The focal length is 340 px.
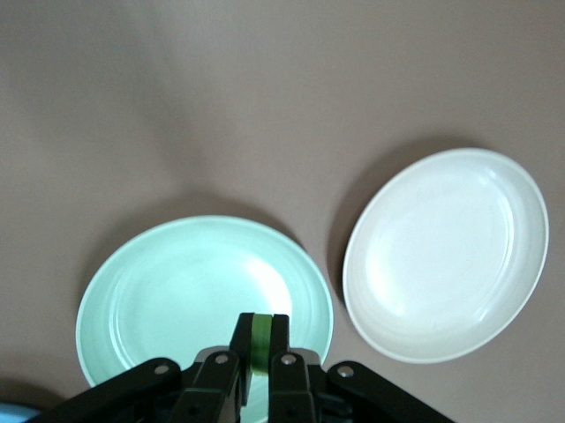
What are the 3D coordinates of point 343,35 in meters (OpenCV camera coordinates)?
(0.044, -0.135, 0.256)

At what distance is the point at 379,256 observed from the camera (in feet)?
1.021

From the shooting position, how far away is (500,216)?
1.073ft

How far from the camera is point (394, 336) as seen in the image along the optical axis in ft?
1.092

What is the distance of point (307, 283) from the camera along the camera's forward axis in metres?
0.288

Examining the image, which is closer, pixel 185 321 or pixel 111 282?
pixel 111 282

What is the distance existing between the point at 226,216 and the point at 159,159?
0.065 meters

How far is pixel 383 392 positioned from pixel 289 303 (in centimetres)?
20.1

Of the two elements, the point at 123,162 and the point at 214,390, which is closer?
the point at 214,390

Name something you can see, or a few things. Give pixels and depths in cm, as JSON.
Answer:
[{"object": "green letter", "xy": [259, 339], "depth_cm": 13.9}]

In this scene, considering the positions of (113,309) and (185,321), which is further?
(185,321)

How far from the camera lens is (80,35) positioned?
0.223 m

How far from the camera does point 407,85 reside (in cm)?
27.5

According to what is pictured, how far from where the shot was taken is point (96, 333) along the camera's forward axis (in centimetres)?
25.8

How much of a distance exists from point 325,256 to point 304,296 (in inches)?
1.54

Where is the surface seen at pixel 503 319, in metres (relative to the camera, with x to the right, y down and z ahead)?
(0.227, 0.108, 0.352)

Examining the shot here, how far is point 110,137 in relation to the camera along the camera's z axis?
24.3cm

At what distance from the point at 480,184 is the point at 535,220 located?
2.93 inches
